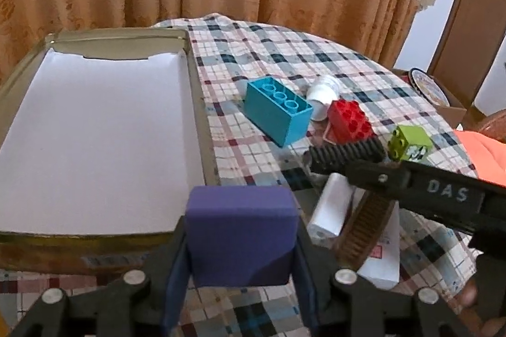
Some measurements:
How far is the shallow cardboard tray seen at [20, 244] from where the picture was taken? It's about 11 cm away.
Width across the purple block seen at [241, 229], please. My estimate is 4 cm.
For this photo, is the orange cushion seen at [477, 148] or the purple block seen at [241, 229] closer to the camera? The purple block is the nearer one.
